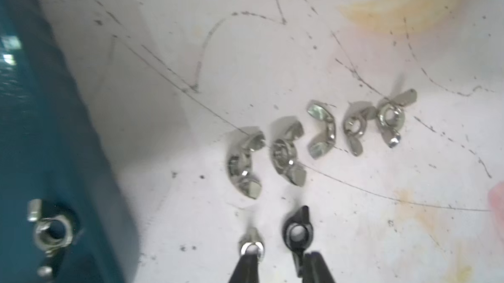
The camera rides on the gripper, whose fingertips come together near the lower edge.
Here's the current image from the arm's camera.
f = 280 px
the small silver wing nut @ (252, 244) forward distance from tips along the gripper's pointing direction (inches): 2.6
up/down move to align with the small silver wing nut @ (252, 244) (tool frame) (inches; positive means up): -2.7
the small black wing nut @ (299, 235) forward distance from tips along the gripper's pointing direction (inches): 2.8
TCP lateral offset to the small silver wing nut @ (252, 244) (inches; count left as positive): +0.8
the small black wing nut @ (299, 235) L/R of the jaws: right
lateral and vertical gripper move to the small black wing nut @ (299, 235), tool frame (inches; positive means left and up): (-0.5, -2.6)
